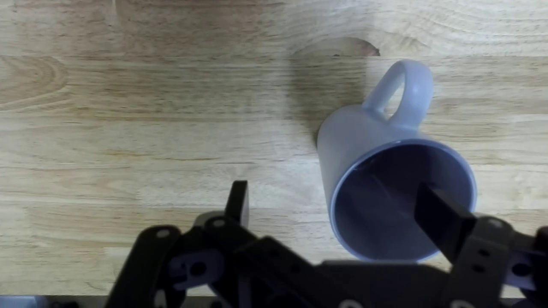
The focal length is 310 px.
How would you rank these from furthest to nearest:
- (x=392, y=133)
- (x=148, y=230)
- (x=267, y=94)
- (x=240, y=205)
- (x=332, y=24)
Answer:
(x=267, y=94) > (x=332, y=24) > (x=392, y=133) > (x=240, y=205) > (x=148, y=230)

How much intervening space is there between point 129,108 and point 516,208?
403mm

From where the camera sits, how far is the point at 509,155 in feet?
1.006

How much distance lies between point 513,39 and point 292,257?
0.296 m

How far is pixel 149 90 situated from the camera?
0.940ft

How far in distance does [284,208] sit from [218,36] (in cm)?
18.0

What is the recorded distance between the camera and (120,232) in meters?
0.344

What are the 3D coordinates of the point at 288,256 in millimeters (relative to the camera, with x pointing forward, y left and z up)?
(91, -4, -29)

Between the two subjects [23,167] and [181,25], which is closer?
[181,25]

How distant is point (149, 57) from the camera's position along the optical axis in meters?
0.276

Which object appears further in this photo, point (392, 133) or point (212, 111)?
point (212, 111)

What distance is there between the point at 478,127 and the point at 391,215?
141 millimetres

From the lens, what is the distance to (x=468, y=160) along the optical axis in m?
0.309

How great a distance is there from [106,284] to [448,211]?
38.6 cm

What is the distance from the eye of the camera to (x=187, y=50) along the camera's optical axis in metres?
0.274

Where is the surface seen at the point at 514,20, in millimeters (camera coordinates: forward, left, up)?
(263, -199, 113)

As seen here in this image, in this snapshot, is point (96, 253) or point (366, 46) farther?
point (96, 253)

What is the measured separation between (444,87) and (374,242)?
164 millimetres

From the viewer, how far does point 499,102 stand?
0.288 m

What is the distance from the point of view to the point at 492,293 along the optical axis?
0.244ft

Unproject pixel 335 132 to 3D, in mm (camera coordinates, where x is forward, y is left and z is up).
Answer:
(242, -46, 18)

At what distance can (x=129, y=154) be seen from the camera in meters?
0.310

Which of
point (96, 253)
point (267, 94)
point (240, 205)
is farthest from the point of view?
point (96, 253)
